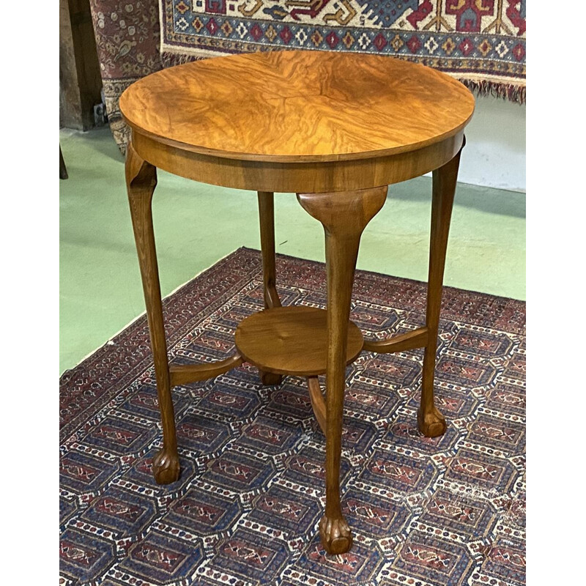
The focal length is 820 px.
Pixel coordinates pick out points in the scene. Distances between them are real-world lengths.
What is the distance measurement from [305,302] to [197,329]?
39 cm

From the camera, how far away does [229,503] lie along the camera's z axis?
6.37 feet

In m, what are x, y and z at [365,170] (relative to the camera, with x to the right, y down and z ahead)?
(0.13, -0.22, 1.48)

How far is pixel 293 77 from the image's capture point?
188 centimetres

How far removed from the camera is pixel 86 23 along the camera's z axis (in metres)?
4.39

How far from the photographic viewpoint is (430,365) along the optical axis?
6.86ft

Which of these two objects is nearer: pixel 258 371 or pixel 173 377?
pixel 173 377

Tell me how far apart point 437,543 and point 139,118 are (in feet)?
3.64

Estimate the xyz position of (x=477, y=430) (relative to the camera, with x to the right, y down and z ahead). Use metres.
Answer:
(0.49, 0.37, 2.20)

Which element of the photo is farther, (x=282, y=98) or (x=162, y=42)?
(x=162, y=42)

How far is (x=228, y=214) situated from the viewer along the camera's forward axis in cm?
357

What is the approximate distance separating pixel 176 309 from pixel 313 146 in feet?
4.66

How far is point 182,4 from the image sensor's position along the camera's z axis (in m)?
3.56

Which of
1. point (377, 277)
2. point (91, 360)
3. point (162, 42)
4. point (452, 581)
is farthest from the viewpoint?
point (162, 42)

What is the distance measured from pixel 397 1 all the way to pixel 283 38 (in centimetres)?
51

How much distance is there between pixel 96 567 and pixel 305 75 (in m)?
1.18

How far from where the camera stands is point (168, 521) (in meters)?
1.89

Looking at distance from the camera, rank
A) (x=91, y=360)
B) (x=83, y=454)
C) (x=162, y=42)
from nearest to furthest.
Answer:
1. (x=83, y=454)
2. (x=91, y=360)
3. (x=162, y=42)

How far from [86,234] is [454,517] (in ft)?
6.88

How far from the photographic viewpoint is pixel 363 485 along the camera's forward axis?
200 centimetres

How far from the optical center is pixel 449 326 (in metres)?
2.68

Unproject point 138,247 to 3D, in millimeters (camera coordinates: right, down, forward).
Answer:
(-344, -102, 1830)
